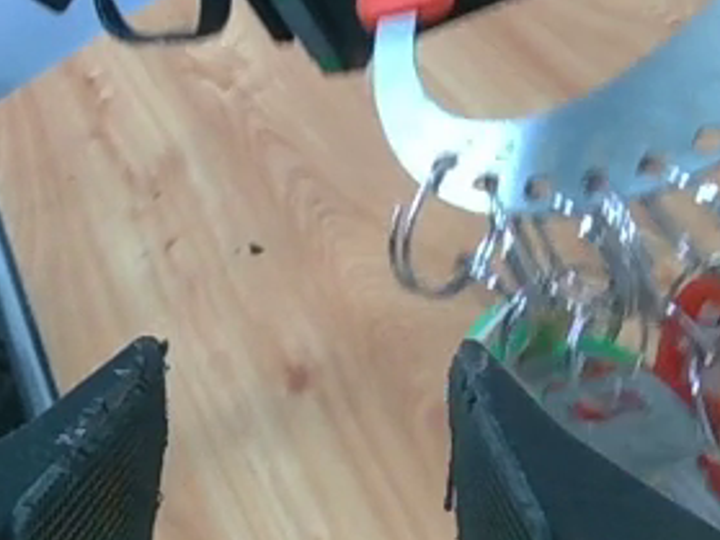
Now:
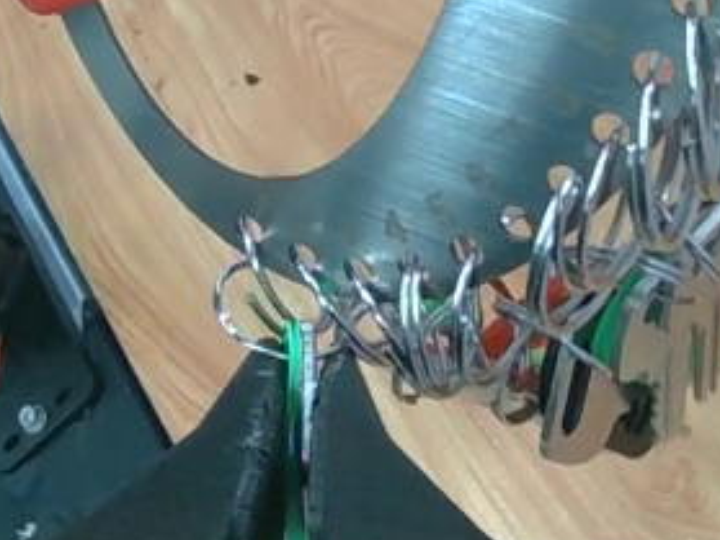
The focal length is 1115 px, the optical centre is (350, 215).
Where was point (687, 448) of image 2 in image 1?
out of view
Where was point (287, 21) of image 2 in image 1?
[296, 203]
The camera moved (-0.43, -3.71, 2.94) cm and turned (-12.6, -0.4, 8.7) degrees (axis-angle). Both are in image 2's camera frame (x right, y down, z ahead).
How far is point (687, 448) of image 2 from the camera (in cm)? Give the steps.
Same point in image 1: out of view, so can't triangulate
Depth: about 40.2 cm
